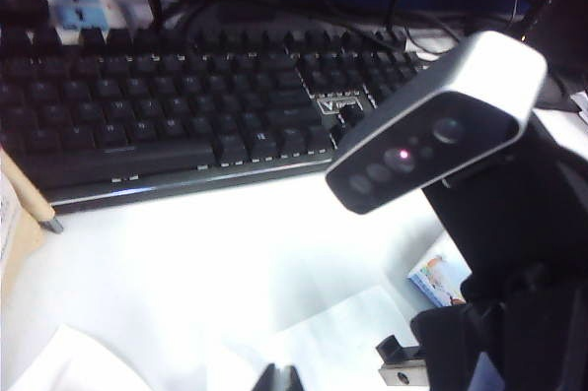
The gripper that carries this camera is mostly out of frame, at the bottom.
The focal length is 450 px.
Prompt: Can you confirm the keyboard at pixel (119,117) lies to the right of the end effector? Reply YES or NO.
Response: NO

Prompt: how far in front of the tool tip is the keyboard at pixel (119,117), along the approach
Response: 21.2 cm

